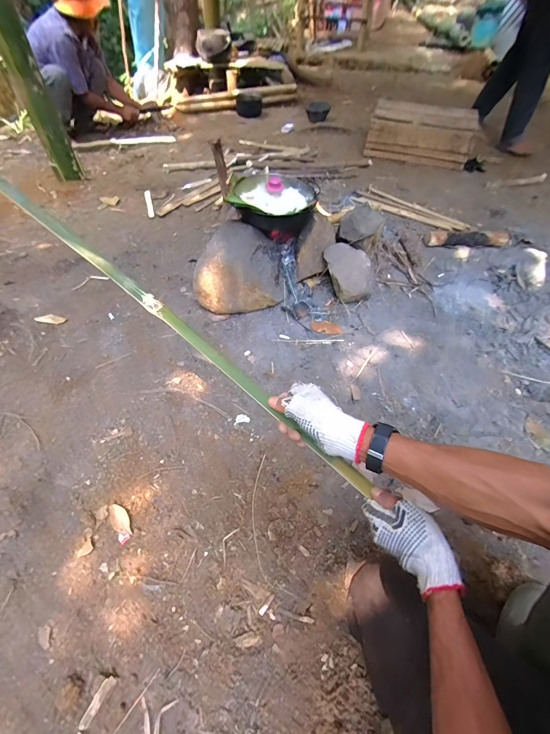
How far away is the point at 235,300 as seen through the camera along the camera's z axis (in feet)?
3.470

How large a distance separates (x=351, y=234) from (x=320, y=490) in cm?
84.4

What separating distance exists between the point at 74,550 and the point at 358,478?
1.997 feet

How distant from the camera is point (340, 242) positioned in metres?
1.169

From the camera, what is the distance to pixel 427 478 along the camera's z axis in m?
0.376

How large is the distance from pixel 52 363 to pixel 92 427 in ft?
0.930

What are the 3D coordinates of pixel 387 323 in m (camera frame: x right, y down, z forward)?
(0.382, -0.148, 1.127)

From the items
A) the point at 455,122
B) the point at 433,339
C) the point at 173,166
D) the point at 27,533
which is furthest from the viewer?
the point at 455,122

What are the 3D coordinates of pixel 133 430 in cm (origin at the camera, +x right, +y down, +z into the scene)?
(-35.1, 15.9, 82.8)

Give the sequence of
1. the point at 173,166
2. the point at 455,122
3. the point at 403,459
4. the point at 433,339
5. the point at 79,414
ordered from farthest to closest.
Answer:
the point at 455,122 → the point at 173,166 → the point at 433,339 → the point at 79,414 → the point at 403,459

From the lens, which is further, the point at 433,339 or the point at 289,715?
the point at 433,339

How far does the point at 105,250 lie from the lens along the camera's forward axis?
4.506 feet

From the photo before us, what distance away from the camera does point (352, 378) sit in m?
0.983

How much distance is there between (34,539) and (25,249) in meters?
1.190

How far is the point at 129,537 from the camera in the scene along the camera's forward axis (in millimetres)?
702

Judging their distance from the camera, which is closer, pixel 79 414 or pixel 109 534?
pixel 109 534

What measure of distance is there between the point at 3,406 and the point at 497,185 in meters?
2.760

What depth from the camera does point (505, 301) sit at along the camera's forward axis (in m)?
1.243

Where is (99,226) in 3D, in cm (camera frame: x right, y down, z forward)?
(-77.9, -62.1, 147.8)

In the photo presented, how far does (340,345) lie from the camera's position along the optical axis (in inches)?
41.72

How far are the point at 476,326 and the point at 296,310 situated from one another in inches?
24.76

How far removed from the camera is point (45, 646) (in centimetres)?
58.9
